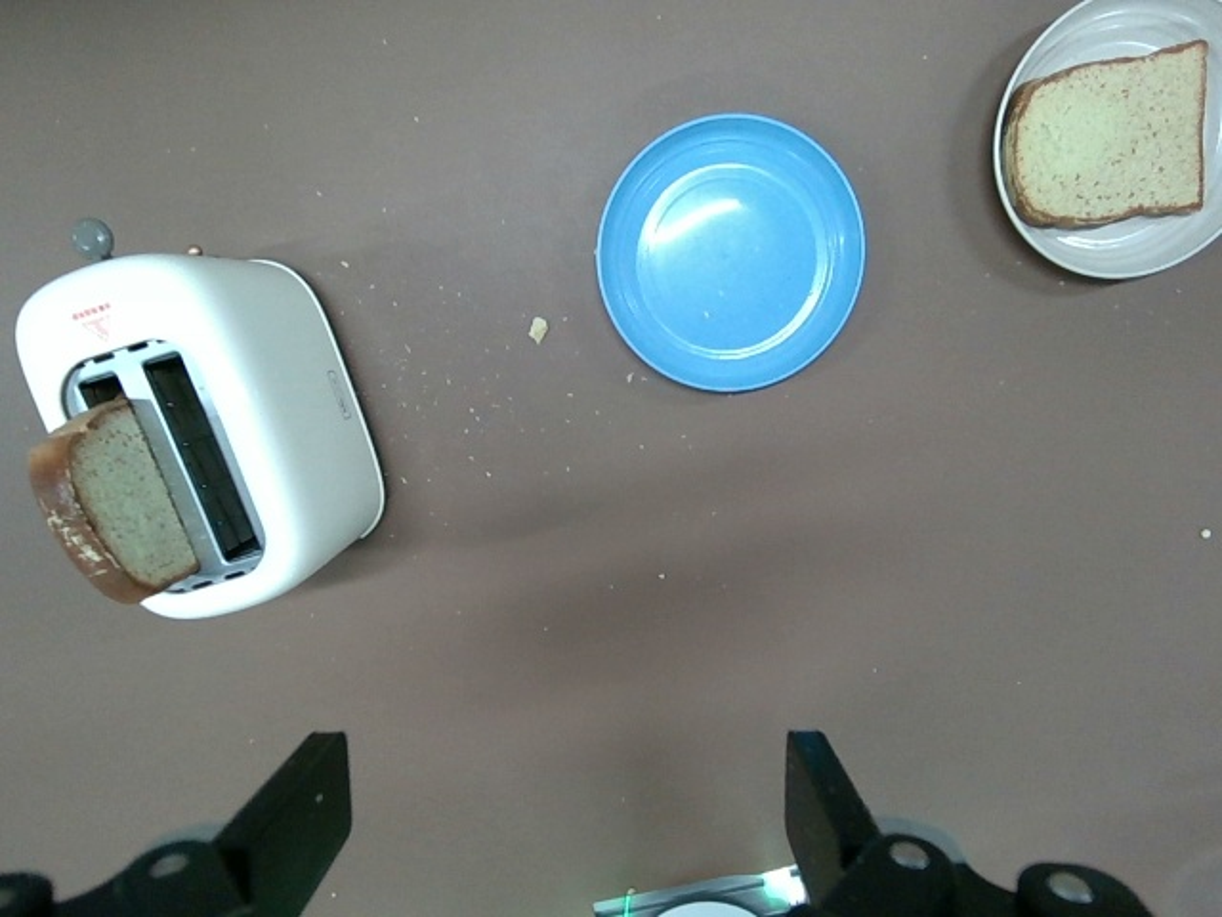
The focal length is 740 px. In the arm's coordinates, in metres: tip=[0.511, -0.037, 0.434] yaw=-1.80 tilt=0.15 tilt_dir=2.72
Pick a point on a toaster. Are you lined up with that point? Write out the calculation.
Toaster: at (218, 348)
Where the gripper would land: (620, 414)
Gap right in the image ≈ -0.229 m
Gap up in the image ≈ 0.070 m
Image right, in the arm's axes = (cos(yaw), sin(yaw)) = (cos(-1.80), sin(-1.80)) = (-0.227, -0.974)
Image up, in the arm's axes = (-sin(yaw), cos(yaw)) = (0.974, -0.227)
Move = gap right × image right + gap up × image up = -0.229 × (-0.227, -0.974) + 0.070 × (0.974, -0.227) = (0.120, 0.207) m
Goal = tip + move = (0.511, -0.037) + (0.120, 0.207) = (0.631, 0.170) m
Distance to move = √(0.120² + 0.207²) = 0.239 m
Lined up (within 0.02 m)? 0.239 ≥ 0.02, so no
